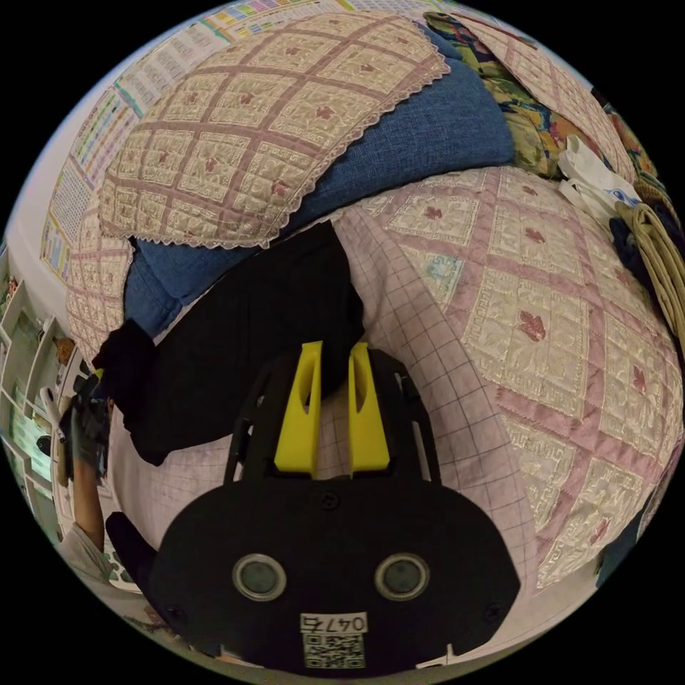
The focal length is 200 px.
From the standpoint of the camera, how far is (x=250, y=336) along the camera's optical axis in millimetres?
317

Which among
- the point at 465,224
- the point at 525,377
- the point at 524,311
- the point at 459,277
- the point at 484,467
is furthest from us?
the point at 465,224

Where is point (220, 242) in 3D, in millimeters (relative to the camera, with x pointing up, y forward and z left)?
(267, 418, 325)

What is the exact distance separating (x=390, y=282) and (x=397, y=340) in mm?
85

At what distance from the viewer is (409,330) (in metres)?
0.210

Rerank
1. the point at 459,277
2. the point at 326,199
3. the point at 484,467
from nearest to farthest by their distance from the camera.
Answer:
the point at 484,467
the point at 459,277
the point at 326,199

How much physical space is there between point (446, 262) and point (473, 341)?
0.137 meters

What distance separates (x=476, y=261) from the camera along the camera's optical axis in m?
0.250

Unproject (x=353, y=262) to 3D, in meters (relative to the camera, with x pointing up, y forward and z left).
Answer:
(0.136, 0.306, -0.012)

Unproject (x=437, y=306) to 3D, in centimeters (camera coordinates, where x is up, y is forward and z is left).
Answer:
(4.3, 20.1, -9.8)

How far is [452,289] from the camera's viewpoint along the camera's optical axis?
246 mm

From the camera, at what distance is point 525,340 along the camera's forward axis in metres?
0.177

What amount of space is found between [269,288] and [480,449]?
39.3cm

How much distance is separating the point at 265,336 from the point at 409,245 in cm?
28.2

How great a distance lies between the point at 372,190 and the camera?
15.95 inches

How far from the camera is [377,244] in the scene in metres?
0.293

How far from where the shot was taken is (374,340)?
0.745 ft

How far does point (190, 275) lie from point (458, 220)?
716 mm

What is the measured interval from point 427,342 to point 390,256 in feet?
0.483

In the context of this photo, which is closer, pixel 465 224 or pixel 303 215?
pixel 465 224

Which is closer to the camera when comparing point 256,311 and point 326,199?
point 256,311

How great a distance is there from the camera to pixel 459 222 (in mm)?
294

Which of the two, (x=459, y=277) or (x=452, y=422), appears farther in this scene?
(x=459, y=277)
